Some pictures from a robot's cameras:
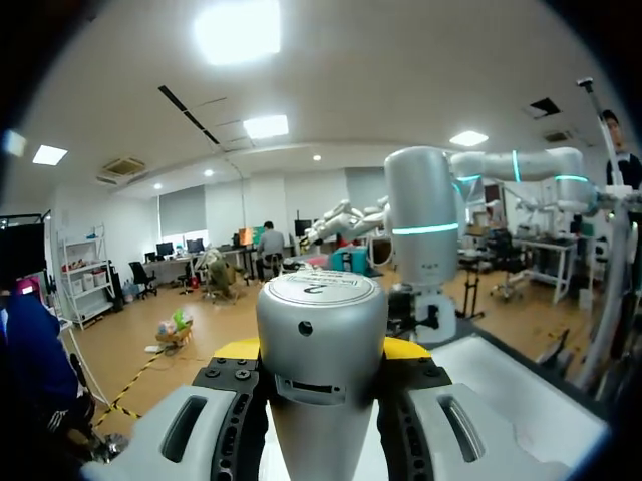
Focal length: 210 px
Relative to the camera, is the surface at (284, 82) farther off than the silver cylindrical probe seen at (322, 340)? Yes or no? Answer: Yes
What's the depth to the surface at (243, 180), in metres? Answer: I'd estimate 4.54 m.
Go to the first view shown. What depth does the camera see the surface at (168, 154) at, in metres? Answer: Roughly 2.56 m.
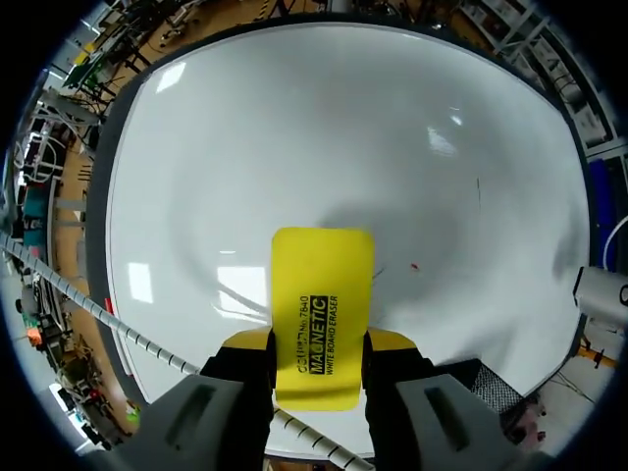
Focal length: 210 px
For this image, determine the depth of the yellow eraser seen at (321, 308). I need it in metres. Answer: Depth: 0.09 m.
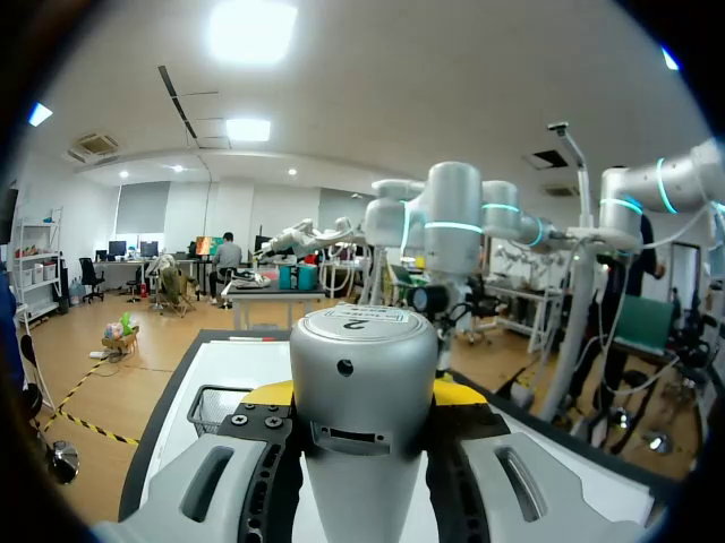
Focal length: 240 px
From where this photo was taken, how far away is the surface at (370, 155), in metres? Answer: About 3.55 m from the camera.
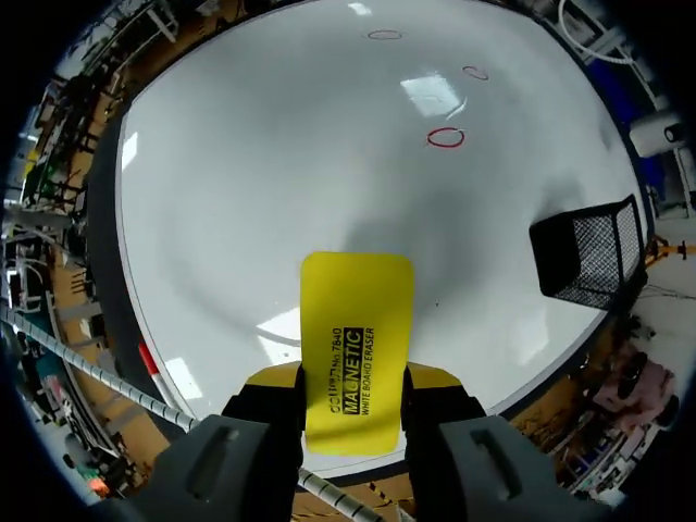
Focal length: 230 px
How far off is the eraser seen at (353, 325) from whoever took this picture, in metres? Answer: Looks like 0.09 m.
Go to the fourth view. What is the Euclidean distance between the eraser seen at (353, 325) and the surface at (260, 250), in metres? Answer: Best guess: 0.11 m.
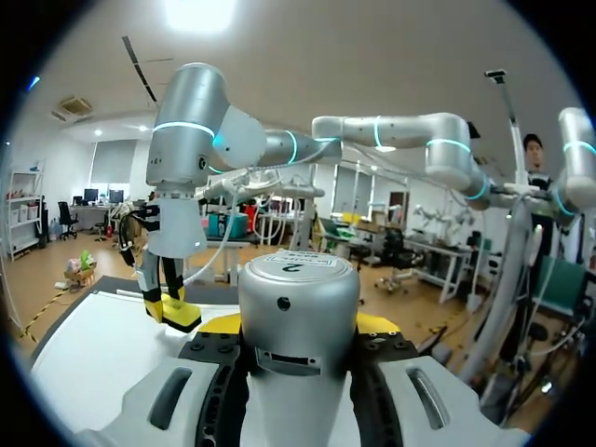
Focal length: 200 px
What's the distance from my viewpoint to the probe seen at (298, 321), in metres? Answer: It's roughly 0.06 m from the lens.
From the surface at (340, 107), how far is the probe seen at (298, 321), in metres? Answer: It comes to 3.26 m.
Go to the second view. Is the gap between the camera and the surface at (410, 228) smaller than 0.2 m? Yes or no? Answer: Yes
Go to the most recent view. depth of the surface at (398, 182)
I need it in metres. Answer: That's 4.56 m.
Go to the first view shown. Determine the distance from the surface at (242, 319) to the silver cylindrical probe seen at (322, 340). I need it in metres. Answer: It comes to 2.90 m.
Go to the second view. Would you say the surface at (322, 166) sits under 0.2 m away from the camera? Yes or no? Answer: Yes
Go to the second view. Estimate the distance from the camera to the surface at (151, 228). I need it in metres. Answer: Roughly 0.17 m.
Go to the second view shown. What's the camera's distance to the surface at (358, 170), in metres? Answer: Estimated at 0.16 m.
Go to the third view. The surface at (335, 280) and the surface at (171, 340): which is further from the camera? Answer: The surface at (335, 280) lies farther out.
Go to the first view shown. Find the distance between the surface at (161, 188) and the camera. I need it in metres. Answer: I'd say 3.81 m.
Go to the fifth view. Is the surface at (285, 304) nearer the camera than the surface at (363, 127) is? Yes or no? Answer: Yes
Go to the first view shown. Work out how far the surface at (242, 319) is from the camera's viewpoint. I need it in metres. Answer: Its depth is about 2.58 m.
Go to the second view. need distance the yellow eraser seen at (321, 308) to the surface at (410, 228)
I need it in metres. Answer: My estimate is 0.11 m.
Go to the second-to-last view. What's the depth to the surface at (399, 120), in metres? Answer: Close to 0.16 m.
